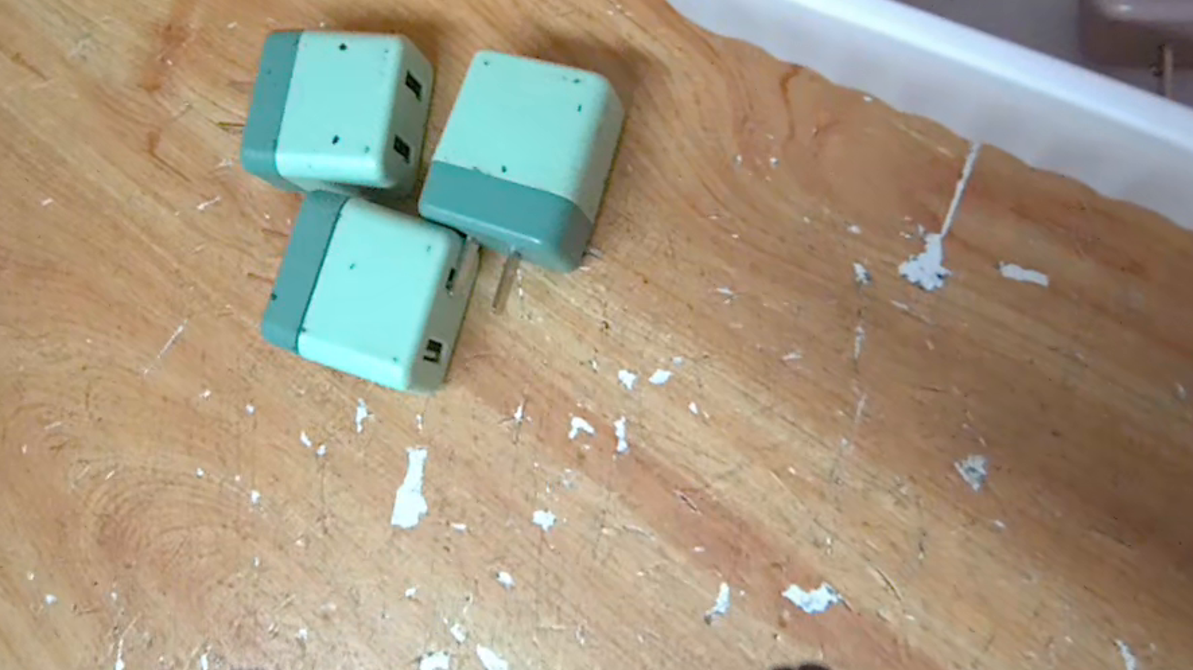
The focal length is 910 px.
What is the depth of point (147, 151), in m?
0.30
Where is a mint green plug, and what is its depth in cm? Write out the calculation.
Location: (369, 299)
Edges: (283, 262), (461, 322)
Apparent size = √((461 − 283)² + (322 − 262)²) = 188 px
Physical size ≈ 5.0 cm
Depth = focal length × physical size / apparent size = 910 × 5.0 / 188 = 24.2 cm
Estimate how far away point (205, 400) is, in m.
0.27
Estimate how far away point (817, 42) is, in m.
0.20
